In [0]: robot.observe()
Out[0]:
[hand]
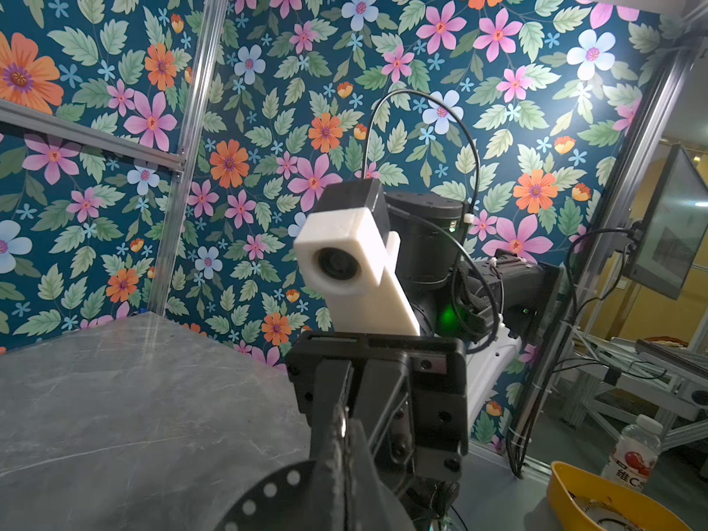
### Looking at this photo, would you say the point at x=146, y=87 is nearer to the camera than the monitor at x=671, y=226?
No

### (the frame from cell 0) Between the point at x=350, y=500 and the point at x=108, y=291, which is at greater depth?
The point at x=108, y=291

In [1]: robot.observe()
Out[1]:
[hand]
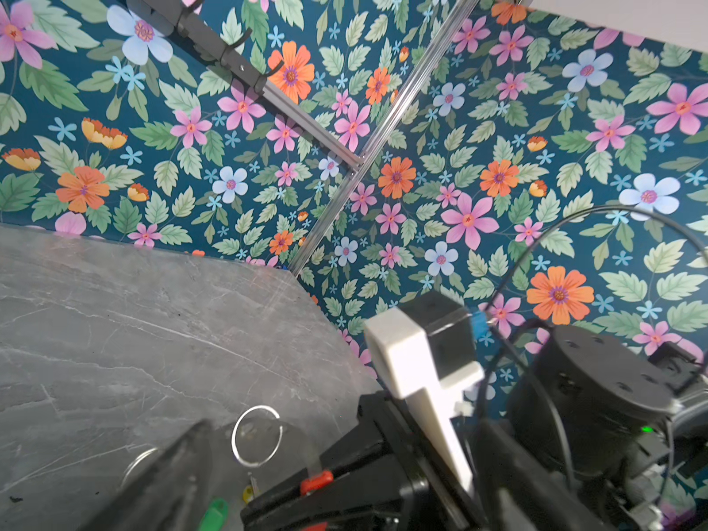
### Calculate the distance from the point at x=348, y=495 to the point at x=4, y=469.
13.2 inches

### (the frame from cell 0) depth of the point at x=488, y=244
27.1 inches

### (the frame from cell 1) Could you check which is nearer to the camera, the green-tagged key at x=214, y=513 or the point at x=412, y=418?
The point at x=412, y=418

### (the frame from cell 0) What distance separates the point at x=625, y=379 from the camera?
23.8 inches

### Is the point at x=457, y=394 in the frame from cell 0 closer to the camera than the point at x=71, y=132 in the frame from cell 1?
Yes

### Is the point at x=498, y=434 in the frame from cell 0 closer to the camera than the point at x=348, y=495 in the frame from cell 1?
No

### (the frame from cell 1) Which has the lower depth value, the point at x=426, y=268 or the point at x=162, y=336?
The point at x=162, y=336

